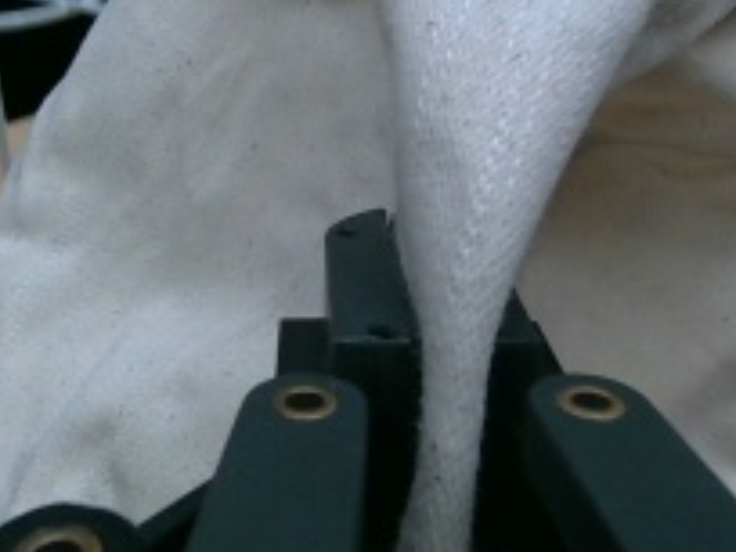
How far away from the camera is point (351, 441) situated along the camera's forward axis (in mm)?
67

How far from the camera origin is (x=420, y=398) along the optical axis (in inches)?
3.29

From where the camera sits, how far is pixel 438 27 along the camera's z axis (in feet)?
0.286

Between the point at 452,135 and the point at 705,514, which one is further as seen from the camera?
the point at 452,135

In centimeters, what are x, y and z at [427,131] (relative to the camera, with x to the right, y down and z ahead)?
(0.6, -1.6, 8.5)

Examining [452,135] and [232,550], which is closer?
[232,550]

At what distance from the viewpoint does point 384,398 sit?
8.3 cm

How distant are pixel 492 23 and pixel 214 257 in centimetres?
10.3

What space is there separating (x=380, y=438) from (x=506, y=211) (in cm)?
2.7

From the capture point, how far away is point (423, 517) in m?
0.081

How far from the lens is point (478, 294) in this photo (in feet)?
0.270

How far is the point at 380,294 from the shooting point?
91mm

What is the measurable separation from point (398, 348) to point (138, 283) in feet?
0.357

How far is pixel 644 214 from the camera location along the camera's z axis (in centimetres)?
16.2

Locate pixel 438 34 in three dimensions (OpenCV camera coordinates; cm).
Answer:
(0.8, -2.7, 8.7)

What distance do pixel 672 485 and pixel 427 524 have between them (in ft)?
0.090

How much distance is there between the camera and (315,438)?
0.219 feet

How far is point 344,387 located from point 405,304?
0.018 metres

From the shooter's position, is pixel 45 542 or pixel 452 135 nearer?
pixel 45 542

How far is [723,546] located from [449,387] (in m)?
0.031

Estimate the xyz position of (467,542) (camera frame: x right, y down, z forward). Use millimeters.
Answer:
(10, 27, 82)
